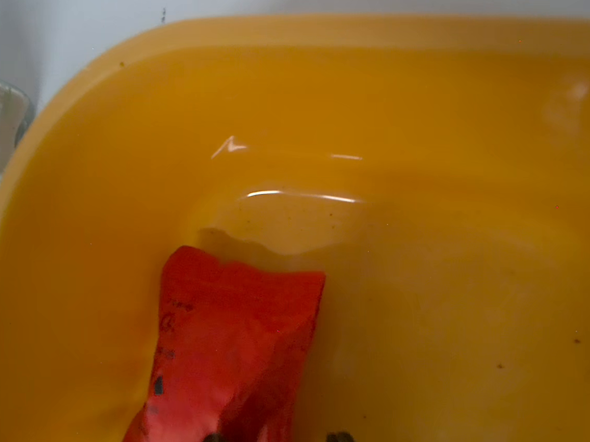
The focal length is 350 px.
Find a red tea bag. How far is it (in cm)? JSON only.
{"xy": [237, 315], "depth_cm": 9.8}
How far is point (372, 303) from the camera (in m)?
0.112
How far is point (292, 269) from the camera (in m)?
0.121
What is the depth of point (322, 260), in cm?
11.8
